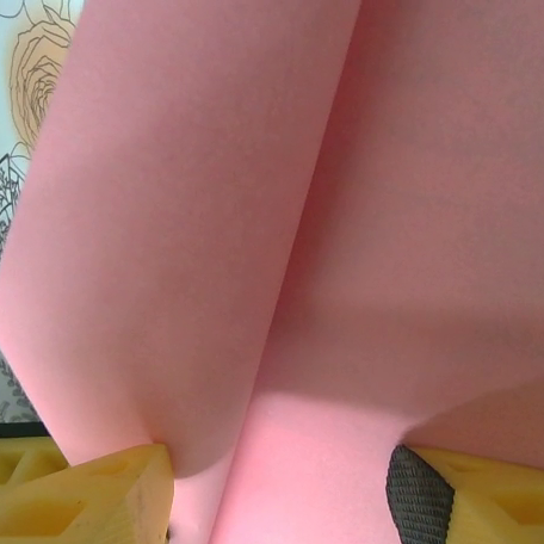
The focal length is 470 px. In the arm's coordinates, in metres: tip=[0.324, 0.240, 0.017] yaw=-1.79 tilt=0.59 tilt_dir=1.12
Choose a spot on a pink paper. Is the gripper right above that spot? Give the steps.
Pink paper: at (141, 279)
Spot straight below the gripper: (312, 441)
Offset right in the image ≈ -0.019 m
Offset up in the image ≈ 0.040 m
Image right, in the arm's axes = (cos(yaw), sin(yaw)) = (cos(-1.79), sin(-1.79)) = (-0.217, -0.976)
Image up, in the arm's axes = (-sin(yaw), cos(yaw)) = (0.976, -0.217)
Move = offset right × image right + offset up × image up = -0.019 × (-0.217, -0.976) + 0.040 × (0.976, -0.217) = (0.043, 0.010) m
Target = tip + move = (0.324, 0.240) + (0.043, 0.010) = (0.367, 0.250) m
Distance to move = √(0.043² + 0.010²) = 0.044 m
Lined up (within 0.02 m)? 0.044 ≥ 0.02, so no
